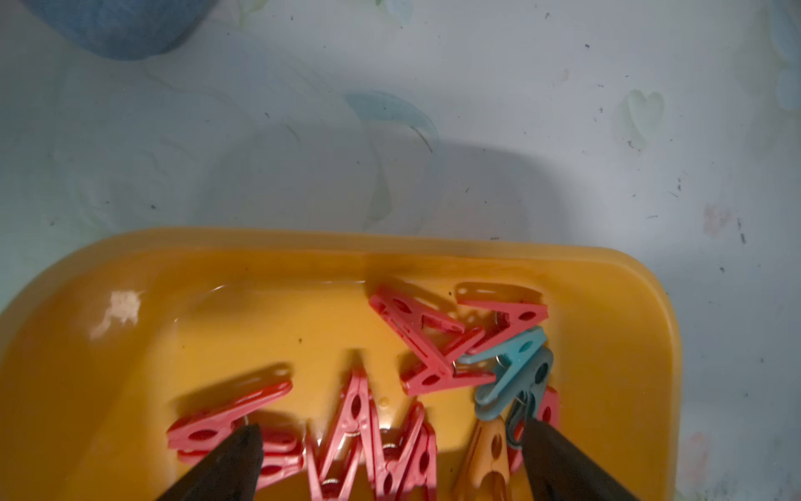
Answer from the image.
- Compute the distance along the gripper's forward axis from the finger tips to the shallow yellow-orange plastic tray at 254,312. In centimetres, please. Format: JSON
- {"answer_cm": 5.5}
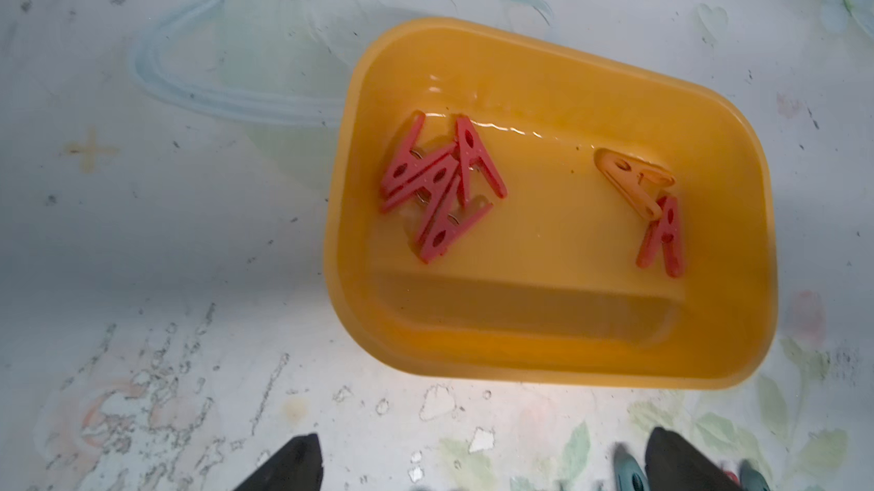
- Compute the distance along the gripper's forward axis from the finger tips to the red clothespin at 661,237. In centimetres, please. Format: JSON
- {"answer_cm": 17.2}
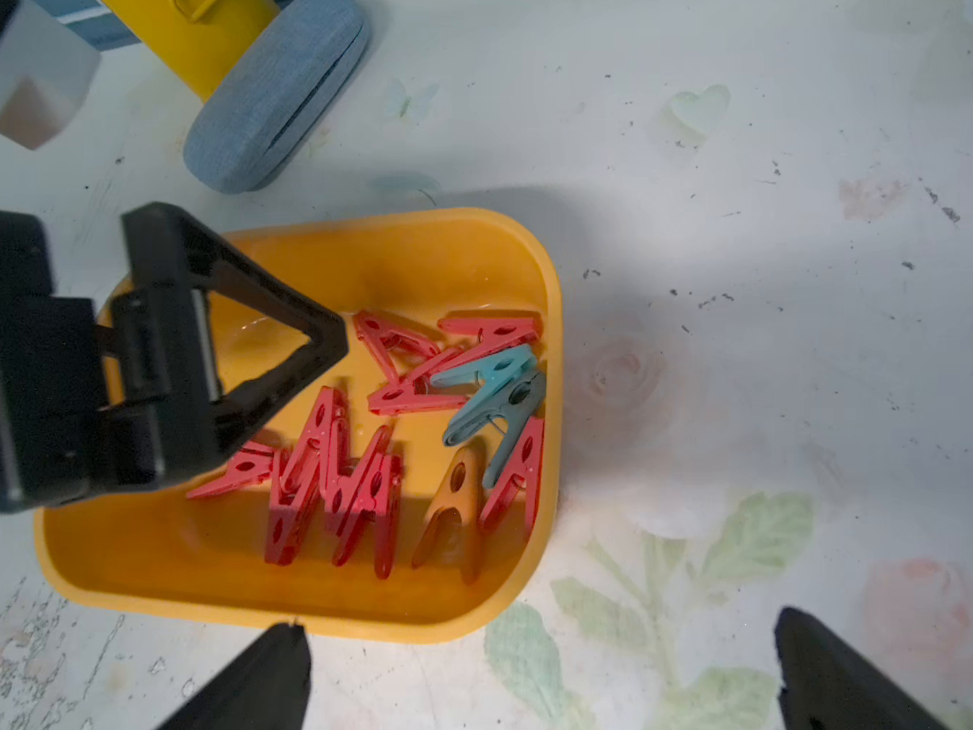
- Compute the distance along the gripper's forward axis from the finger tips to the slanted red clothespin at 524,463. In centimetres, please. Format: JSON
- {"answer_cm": 12.5}
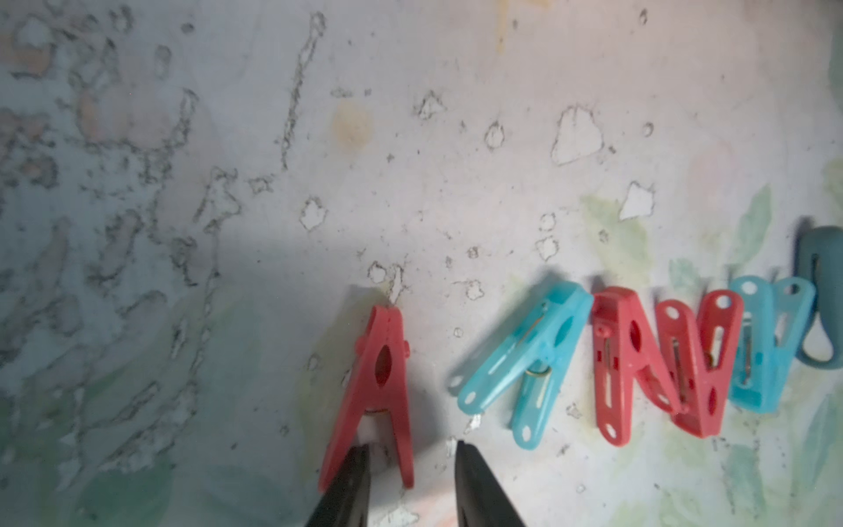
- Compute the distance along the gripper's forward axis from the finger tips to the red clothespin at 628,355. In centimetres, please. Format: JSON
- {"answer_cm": 2.1}
